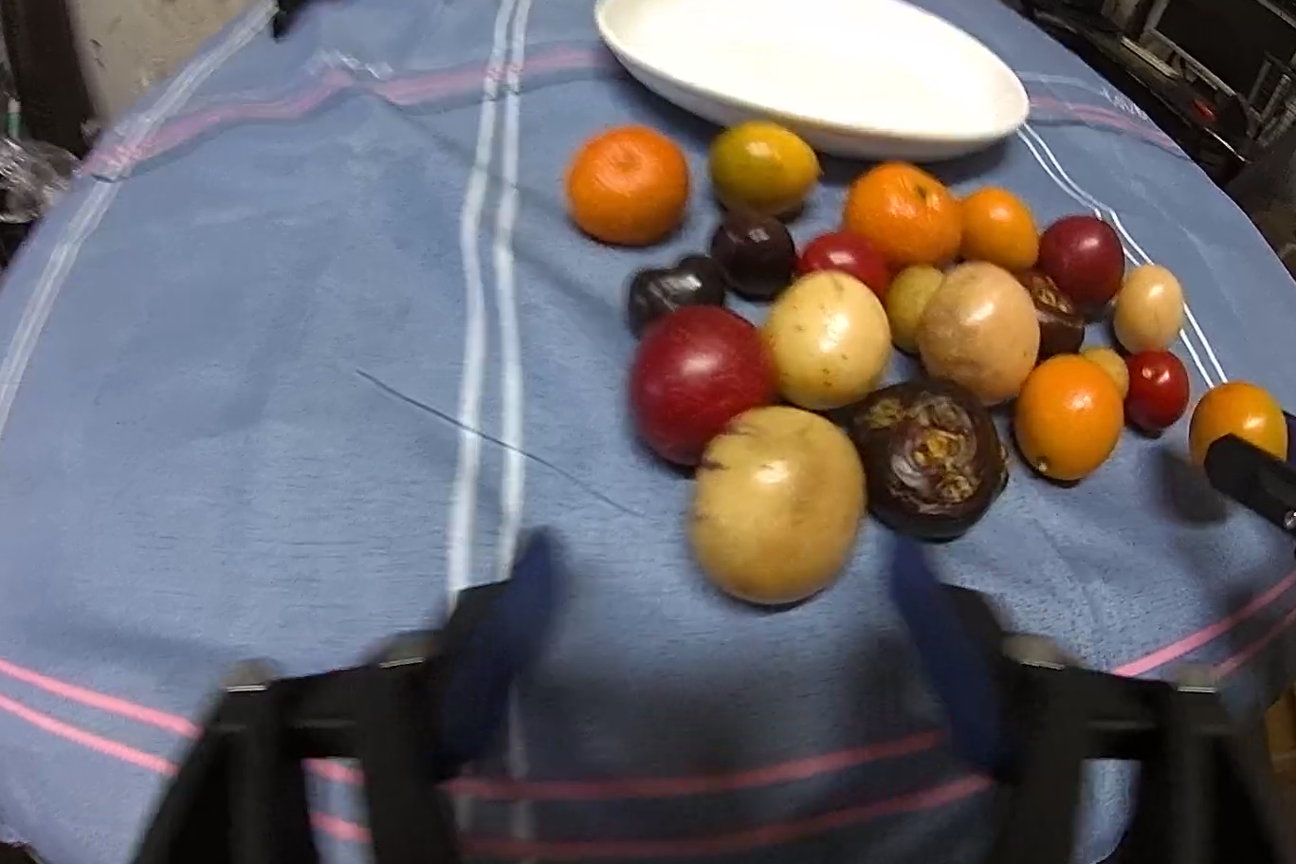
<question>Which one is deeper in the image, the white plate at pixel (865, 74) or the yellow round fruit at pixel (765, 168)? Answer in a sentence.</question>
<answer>As for the yellow round fruit at pixel (765, 168) and the white plate at pixel (865, 74), the farther away is the white plate.</answer>
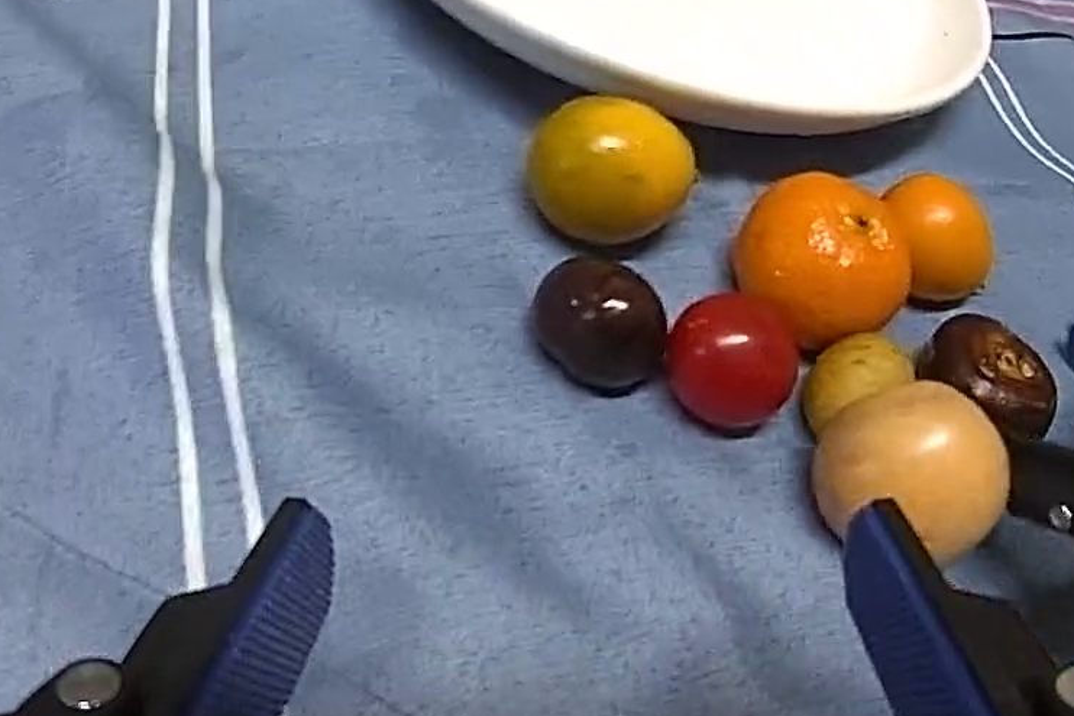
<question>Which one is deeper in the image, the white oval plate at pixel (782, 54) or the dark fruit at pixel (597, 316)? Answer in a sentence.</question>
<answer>As for the dark fruit at pixel (597, 316) and the white oval plate at pixel (782, 54), the farther away is the white oval plate.</answer>
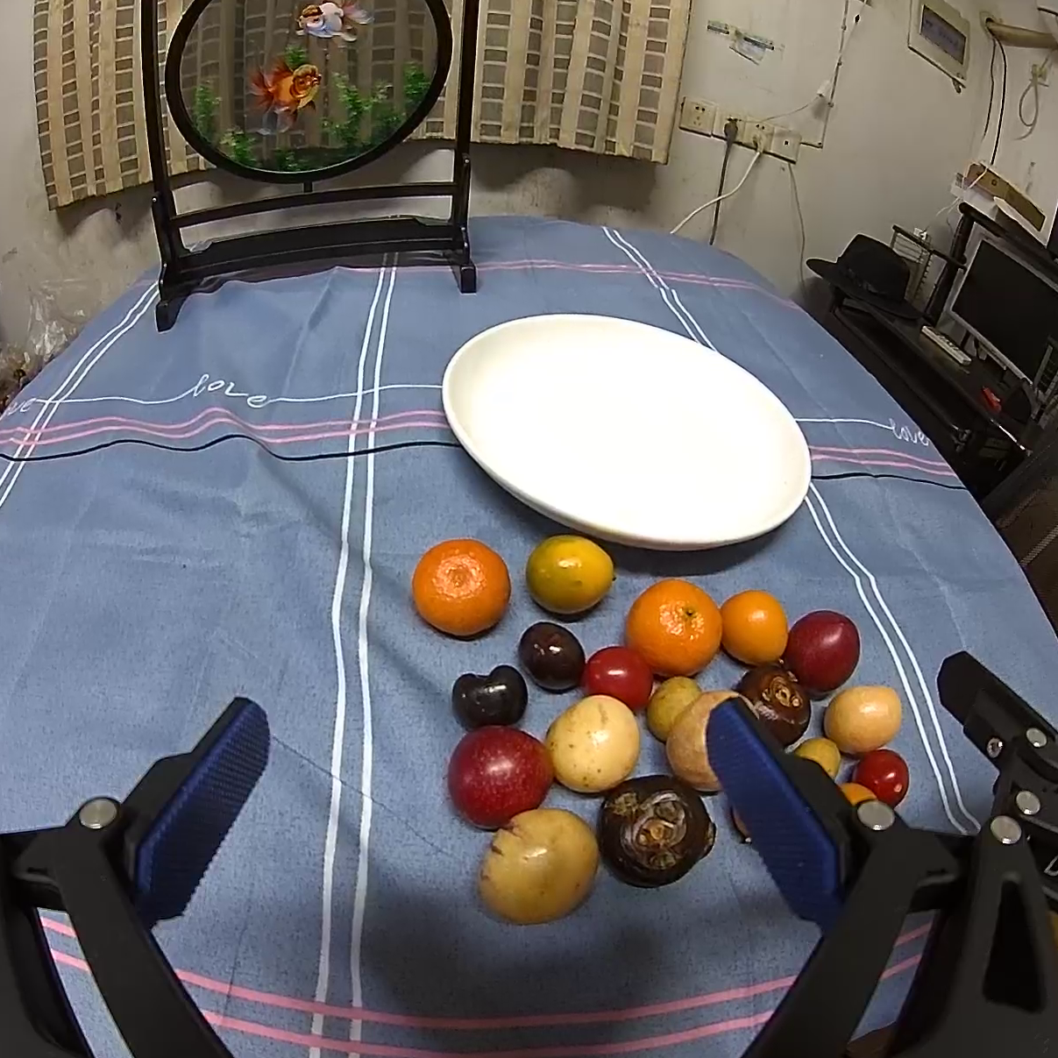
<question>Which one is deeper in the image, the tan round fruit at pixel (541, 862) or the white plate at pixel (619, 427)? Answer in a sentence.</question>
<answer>As for the white plate at pixel (619, 427) and the tan round fruit at pixel (541, 862), the farther away is the white plate.</answer>
